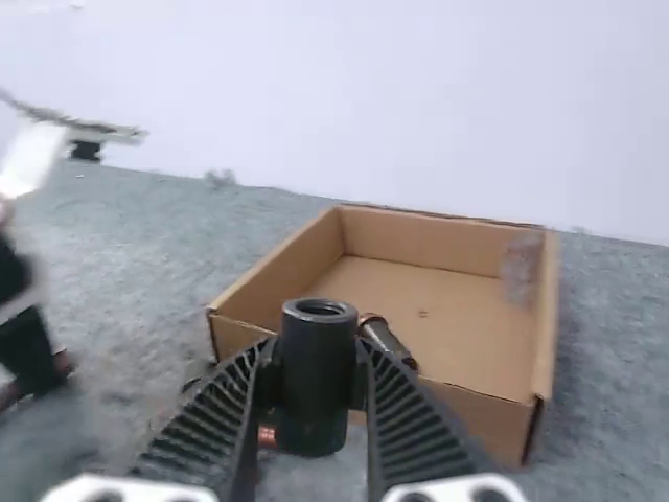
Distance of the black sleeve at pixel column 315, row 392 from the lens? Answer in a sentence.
The black sleeve at pixel column 315, row 392 appears at a camera distance of 0.105 m.

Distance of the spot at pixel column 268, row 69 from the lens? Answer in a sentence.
The spot at pixel column 268, row 69 appears at a camera distance of 0.449 m.

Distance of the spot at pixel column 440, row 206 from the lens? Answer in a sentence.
The spot at pixel column 440, row 206 appears at a camera distance of 0.438 m.

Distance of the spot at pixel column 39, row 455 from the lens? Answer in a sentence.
The spot at pixel column 39, row 455 appears at a camera distance of 0.193 m.

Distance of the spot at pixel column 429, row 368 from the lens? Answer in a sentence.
The spot at pixel column 429, row 368 appears at a camera distance of 0.236 m.

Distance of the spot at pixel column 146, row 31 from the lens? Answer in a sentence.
The spot at pixel column 146, row 31 appears at a camera distance of 0.486 m.

